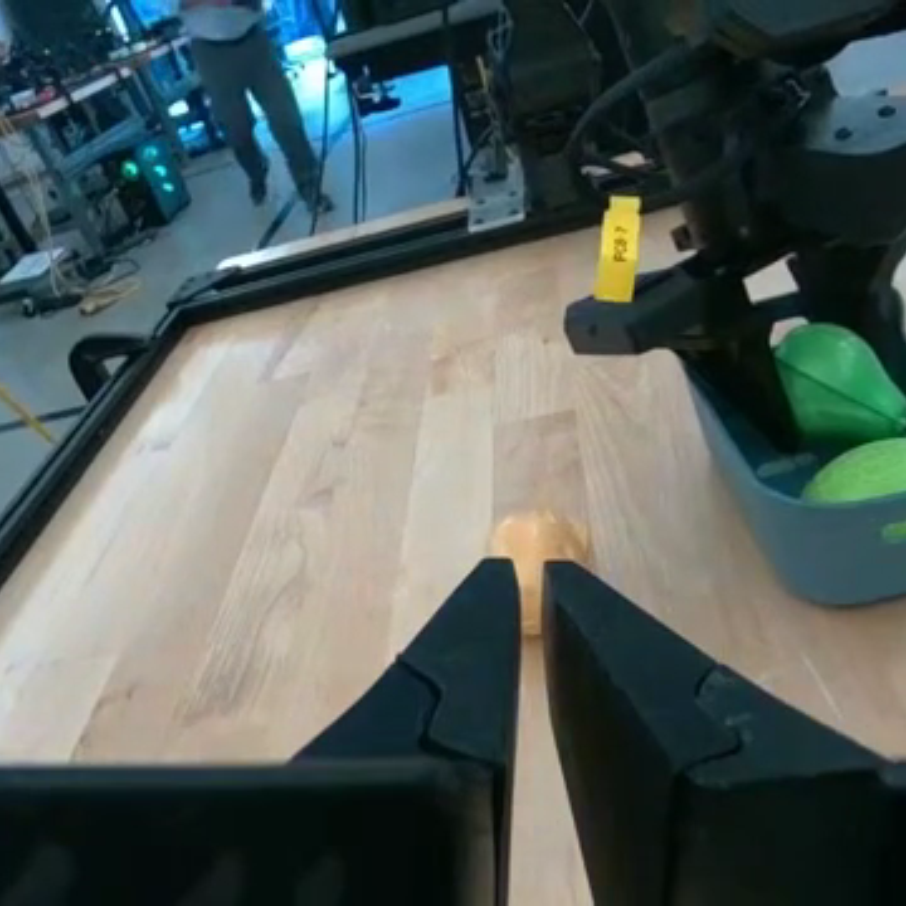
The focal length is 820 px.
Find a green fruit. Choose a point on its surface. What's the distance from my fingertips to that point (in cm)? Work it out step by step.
Where the fingertips would meet: at (535, 603), depth ~ 11.0 cm
Green fruit: at (846, 401), depth ~ 32.7 cm
Forward = object depth - fingertip depth = 32.7 - 11.0 = 21.7 cm
Right of the fingertips ~ 14.6 cm
Down from the fingertips ~ -4.3 cm
Total distance = sqrt(forward**2 + right**2 + down**2) = sqrt(21.7**2 + 14.6**2 + (-4.3)**2) = 26.5 cm
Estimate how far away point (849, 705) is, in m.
0.270
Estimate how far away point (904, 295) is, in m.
0.469
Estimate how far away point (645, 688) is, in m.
0.070
